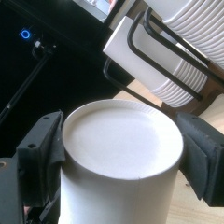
- point (183, 97) depth (from camera): 274 mm
- sensor-to-point (105, 149) distance: 83 mm
- depth at point (19, 133): 1003 mm
